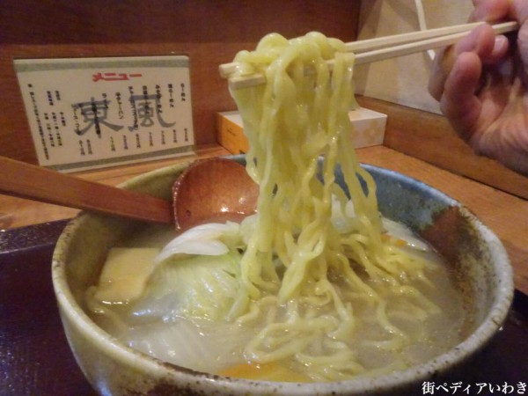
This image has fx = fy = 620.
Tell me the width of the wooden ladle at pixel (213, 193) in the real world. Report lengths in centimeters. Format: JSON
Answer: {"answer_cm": 5.3}
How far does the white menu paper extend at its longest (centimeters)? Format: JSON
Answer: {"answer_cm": 13.8}
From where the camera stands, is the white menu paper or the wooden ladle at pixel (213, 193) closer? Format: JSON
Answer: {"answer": "wooden ladle"}
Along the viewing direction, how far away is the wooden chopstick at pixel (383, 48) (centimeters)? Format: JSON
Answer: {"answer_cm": 34.7}
